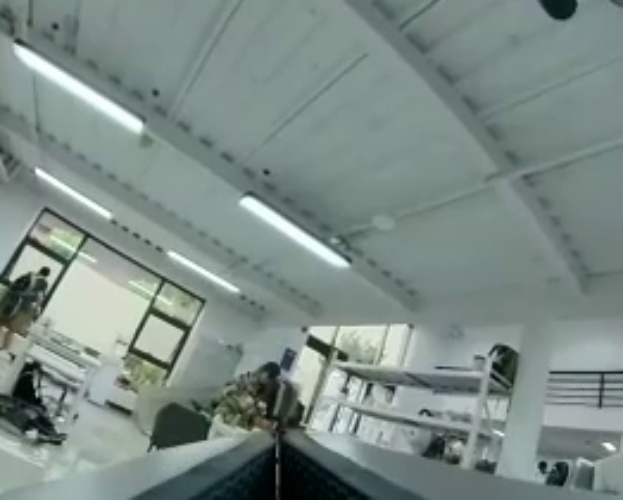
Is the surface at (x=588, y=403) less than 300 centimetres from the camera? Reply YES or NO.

NO

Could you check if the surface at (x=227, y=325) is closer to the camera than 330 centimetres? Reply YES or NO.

NO

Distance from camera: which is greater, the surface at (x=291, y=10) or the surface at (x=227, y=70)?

the surface at (x=227, y=70)

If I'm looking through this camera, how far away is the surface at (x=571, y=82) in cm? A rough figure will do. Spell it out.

one hundred fifty-nine centimetres

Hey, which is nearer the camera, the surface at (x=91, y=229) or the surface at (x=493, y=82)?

the surface at (x=493, y=82)

